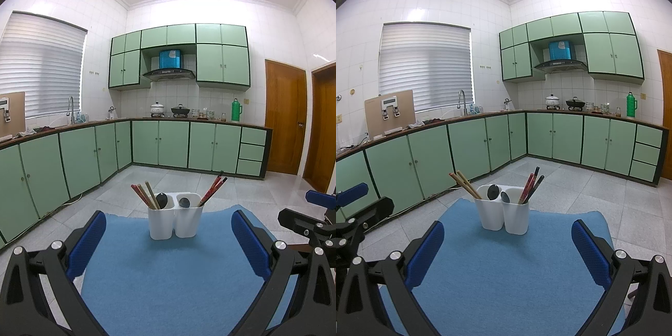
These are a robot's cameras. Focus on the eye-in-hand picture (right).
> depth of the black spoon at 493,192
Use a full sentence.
The black spoon at 493,192 is at a depth of 17.7 inches.
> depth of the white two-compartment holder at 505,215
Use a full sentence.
The white two-compartment holder at 505,215 is at a depth of 16.2 inches.
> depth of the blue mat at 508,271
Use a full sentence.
The blue mat at 508,271 is at a depth of 12.4 inches.
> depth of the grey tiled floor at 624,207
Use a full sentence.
The grey tiled floor at 624,207 is at a depth of 45.6 inches.
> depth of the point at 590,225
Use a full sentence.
The point at 590,225 is at a depth of 16.8 inches.
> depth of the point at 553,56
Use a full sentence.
The point at 553,56 is at a depth of 76.3 inches.
